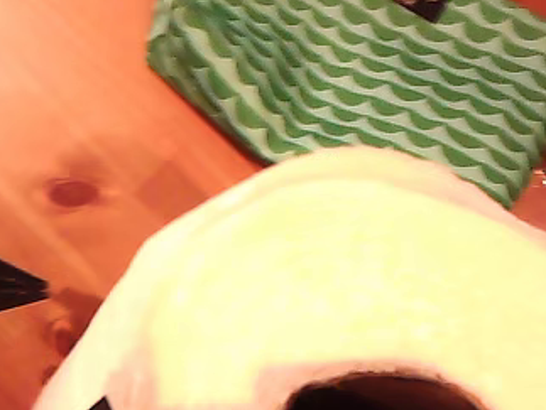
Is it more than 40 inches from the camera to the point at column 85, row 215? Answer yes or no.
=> no
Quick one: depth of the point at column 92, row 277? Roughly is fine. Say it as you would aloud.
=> seventeen inches
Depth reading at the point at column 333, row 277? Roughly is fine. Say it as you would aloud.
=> four inches
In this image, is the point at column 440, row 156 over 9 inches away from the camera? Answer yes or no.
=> yes
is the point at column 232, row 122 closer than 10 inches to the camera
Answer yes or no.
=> no
